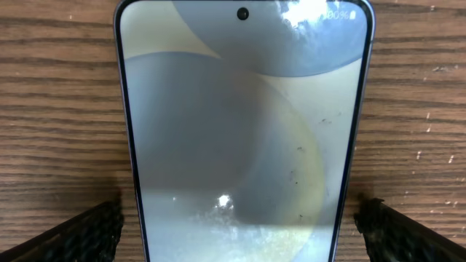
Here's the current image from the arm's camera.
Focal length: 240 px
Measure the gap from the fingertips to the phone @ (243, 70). 5.7 centimetres
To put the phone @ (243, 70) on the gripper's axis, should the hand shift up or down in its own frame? up
